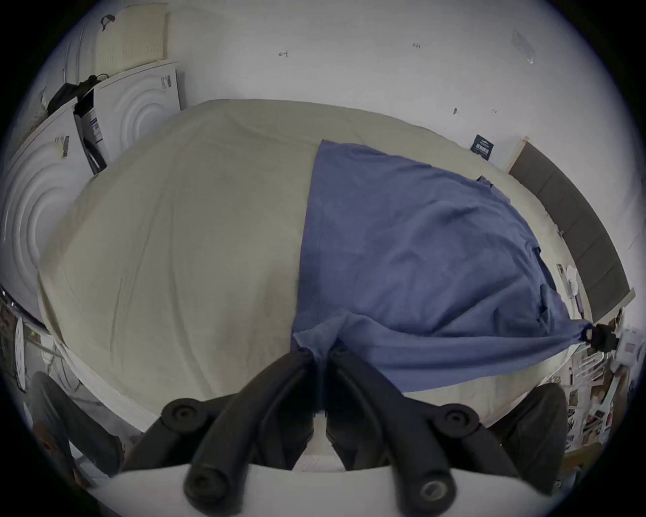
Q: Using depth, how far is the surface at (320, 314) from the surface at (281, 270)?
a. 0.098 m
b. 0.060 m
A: b
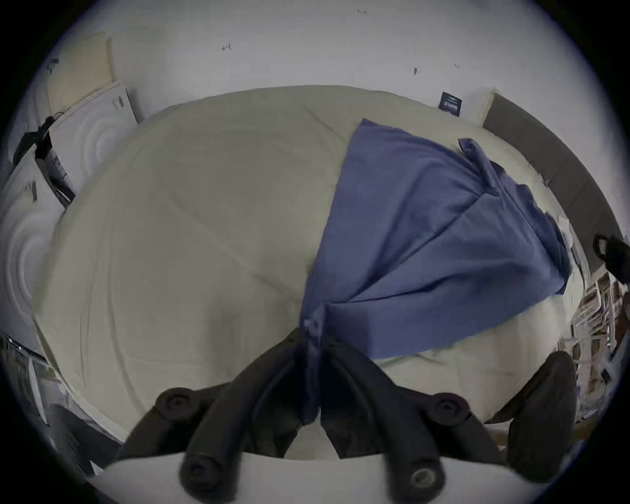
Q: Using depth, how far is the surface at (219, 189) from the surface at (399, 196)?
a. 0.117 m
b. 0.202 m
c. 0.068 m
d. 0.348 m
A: b
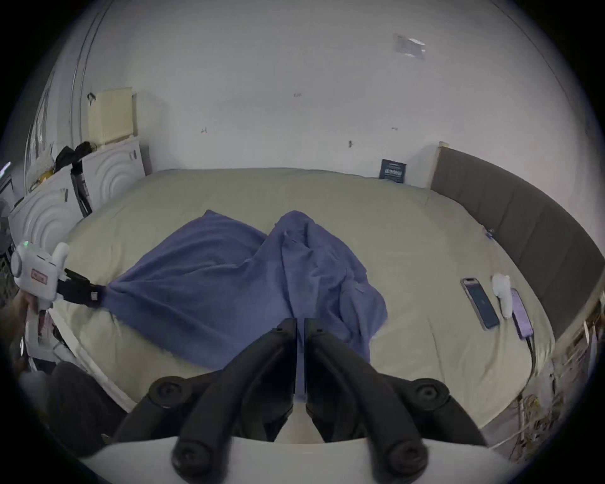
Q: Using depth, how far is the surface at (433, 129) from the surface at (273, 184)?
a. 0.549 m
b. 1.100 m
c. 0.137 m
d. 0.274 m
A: b
